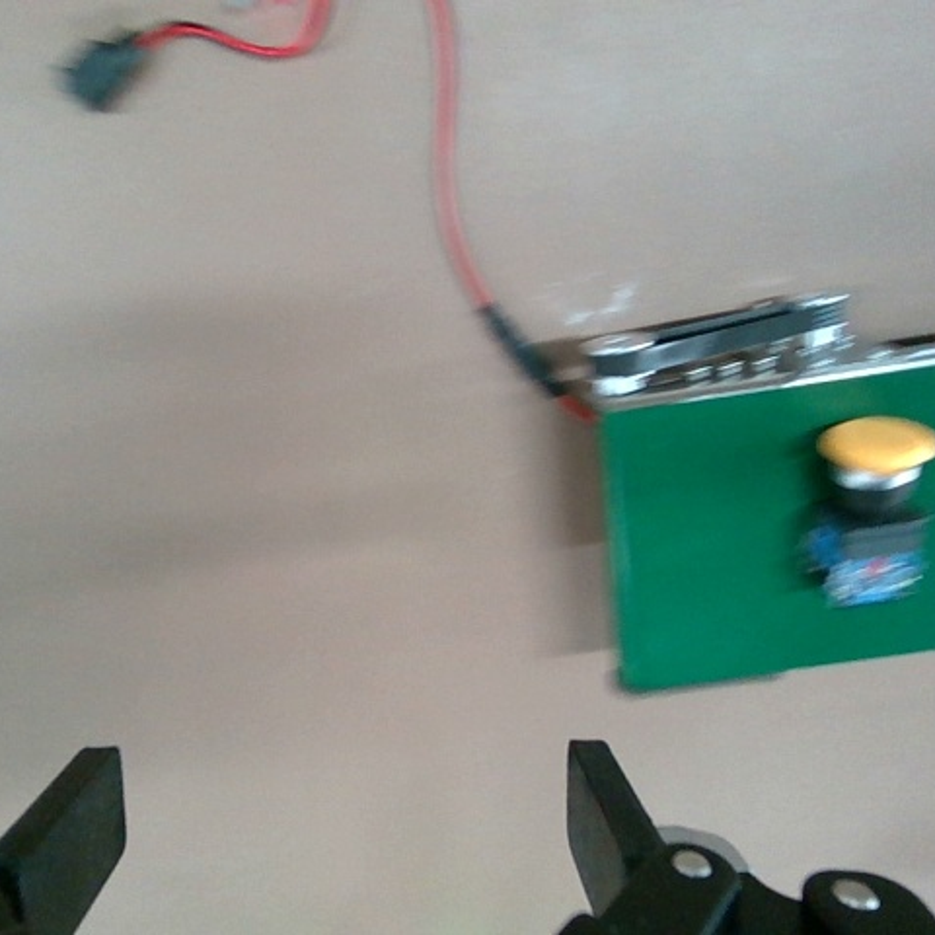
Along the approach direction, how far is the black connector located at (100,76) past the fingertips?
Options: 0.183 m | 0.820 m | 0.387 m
0.183 m
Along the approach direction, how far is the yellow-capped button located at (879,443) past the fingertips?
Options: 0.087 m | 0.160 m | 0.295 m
0.160 m
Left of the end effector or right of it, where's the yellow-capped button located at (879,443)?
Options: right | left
right
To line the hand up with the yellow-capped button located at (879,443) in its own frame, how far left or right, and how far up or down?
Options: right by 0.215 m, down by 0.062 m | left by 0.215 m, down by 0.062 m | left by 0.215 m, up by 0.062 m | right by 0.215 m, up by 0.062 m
right by 0.215 m, up by 0.062 m
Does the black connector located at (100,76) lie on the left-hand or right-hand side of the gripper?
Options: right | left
left
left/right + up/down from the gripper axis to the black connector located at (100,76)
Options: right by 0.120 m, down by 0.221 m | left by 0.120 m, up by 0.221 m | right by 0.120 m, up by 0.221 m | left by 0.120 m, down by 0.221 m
left by 0.120 m, up by 0.221 m
